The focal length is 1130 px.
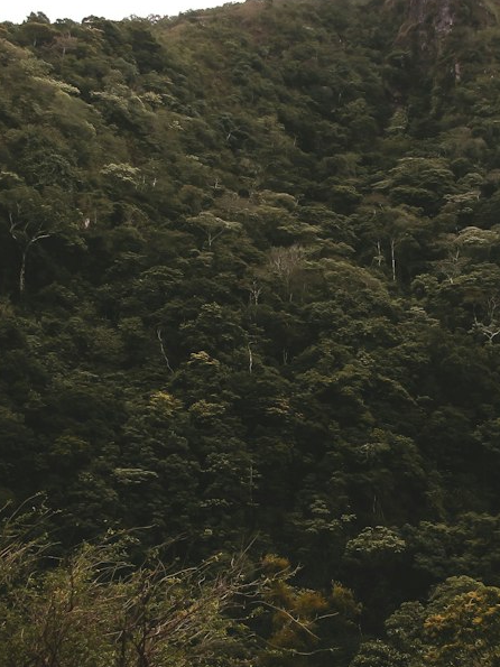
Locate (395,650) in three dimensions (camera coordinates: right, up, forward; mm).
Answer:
(4573, -10069, 34776)

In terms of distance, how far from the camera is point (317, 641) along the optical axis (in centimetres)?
3696

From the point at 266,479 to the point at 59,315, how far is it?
1370 centimetres

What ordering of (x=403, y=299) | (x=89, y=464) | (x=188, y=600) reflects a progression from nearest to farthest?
(x=188, y=600)
(x=89, y=464)
(x=403, y=299)

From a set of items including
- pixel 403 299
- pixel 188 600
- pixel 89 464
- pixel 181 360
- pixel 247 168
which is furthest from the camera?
pixel 247 168

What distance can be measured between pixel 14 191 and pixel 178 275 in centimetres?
857

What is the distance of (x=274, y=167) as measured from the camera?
8027cm

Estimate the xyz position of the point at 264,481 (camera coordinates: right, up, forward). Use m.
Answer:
(0.56, -6.02, 45.75)

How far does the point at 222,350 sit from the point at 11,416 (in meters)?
11.7

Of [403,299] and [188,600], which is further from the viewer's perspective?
[403,299]

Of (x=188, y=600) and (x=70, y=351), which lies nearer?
(x=188, y=600)

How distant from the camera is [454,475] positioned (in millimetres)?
49844

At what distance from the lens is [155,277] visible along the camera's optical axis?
56304 millimetres

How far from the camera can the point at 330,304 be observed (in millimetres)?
57298

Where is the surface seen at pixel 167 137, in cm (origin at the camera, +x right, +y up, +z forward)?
(-499, 1206, 7297)

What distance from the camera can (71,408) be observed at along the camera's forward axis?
151 feet

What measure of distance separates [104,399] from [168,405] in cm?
257

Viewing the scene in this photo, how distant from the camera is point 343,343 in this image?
5433 cm

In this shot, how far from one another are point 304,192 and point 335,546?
3958cm

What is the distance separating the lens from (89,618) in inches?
486

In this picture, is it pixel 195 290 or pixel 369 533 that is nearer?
pixel 369 533

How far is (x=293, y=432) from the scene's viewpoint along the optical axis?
157 ft

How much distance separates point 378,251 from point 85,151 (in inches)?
702
